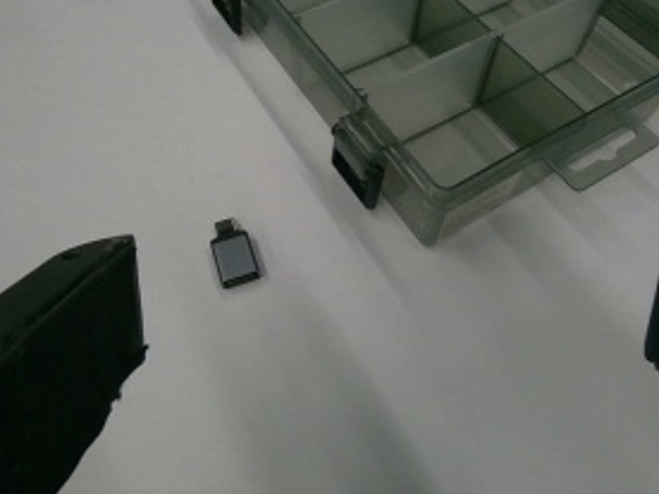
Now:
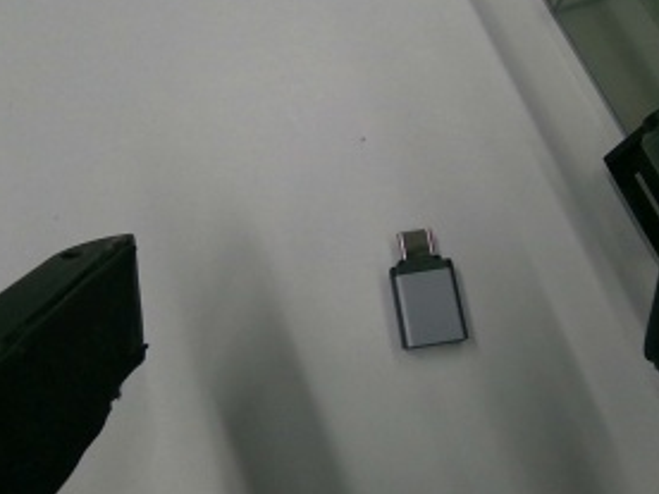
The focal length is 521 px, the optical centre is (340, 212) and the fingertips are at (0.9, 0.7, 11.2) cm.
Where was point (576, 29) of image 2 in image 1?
[312, 98]
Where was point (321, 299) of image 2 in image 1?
[169, 268]
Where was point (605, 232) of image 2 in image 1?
[340, 203]
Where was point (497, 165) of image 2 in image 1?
[274, 178]
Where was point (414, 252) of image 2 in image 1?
[224, 231]
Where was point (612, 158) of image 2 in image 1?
[334, 160]
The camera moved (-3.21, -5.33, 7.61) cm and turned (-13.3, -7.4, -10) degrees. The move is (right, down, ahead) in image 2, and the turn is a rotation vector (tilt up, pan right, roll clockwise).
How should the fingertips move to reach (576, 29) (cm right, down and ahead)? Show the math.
Match in image 1: (312, 98)
Lens distortion: small
Without the rotation = (312, 98) rotated by (13.3, 7.4, 10) degrees = (413, -36)
Shift in x = 413 - 576 = -163 px
Pixels from centre = 413 - 340 = 73 px
Depth = (focal length * move right - pixels from centre * move ahead) / shift = (521 * (-3.21) - 73 * 7.61) / (-163) = (-1672.41 - 555.53) / (-163) = -2227.94 / (-163) = 13.7 cm
Right of the camera = (x - centre x) * depth / focal length = (576 - 340) * 13.7 / 521 = 6.2 cm
Down from the camera = (y - centre y) * depth / focal length = (29 - 212) * 13.7 / 521 = -4.8 cm
Offset = (right, down, depth) - fingertips = (6.2, -4.8, 13.7) - (0.9, 0.7, 11.2) = (5.3, -5.5, 2.5) cm
Would the fingertips close on that exact spot? no
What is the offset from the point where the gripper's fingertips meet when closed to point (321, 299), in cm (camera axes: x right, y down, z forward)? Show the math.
Match in image 1: (169, 268)
Lens distortion: small
Without the rotation = (169, 268) rotated by (13.3, 7.4, 10) degrees = (243, 123)
Shift in y = 123 - 299 = -176 px
Pixels from centre = 123 - 212 = -89 px
Depth = (focal length * move down - pixels from centre * move ahead) / shift = (521 * (-5.33) - (-89) * 7.61) / (-176) = (-2776.93 - (-677.29)) / (-176) = -2099.64 / (-176) = 11.9 cm
Right of the camera = (x - centre x) * depth / focal length = (321 - 340) * 11.9 / 521 = -0.4 cm
Down from the camera = (y - centre y) * depth / focal length = (299 - 212) * 11.9 / 521 = 2.0 cm
Offset = (right, down, depth) - fingertips = (-0.4, 2.0, 11.9) - (0.9, 0.7, 11.2) = (-1.3, 1.3, 0.7) cm
Would the fingertips close on that exact spot? maybe
